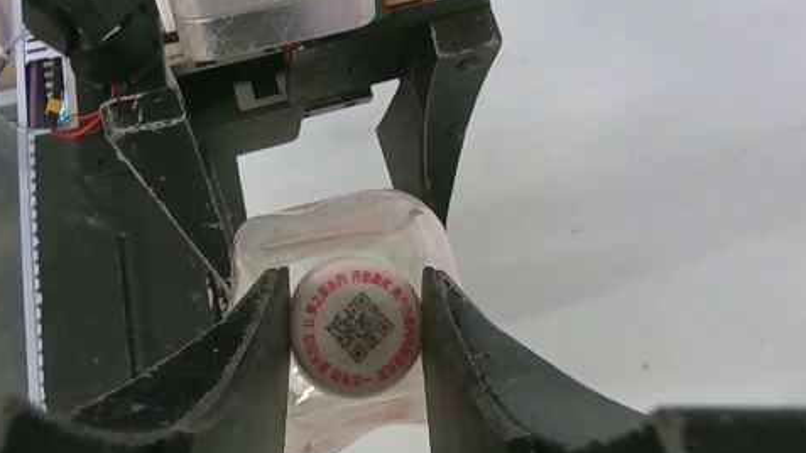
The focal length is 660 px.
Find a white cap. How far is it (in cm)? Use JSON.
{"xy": [357, 338], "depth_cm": 13.6}
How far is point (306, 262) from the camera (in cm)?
20.1
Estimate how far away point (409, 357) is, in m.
0.14
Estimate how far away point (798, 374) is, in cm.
44.7
